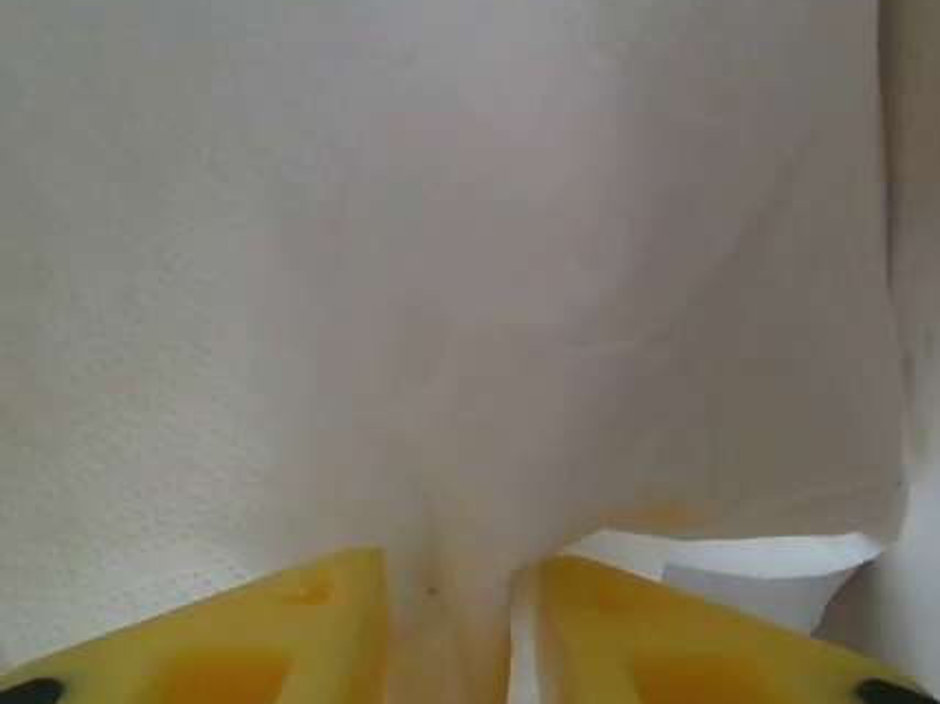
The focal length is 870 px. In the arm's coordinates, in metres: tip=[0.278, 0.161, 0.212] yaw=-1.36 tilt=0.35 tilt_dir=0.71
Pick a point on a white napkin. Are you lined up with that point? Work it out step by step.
White napkin: at (157, 111)
Spot straight below the gripper: (463, 594)
Gap right in the picture ≈ -0.031 m
Gap up in the picture ≈ 0.052 m
Picture right, in the arm's axes = (cos(yaw), sin(yaw)) = (cos(-1.36), sin(-1.36)) = (0.209, -0.978)
Picture up, in the arm's axes = (-sin(yaw), cos(yaw)) = (0.978, 0.209)
Move = gap right · picture right + gap up · picture up = -0.031 · (0.209, -0.978) + 0.052 · (0.978, 0.209) = (0.044, 0.041) m
Target = tip + move = (0.278, 0.161) + (0.044, 0.041) = (0.322, 0.202) m
Distance to move = √(0.044² + 0.041²) = 0.060 m
Lined up (within 0.02 m)? 0.060 ≥ 0.02, so no
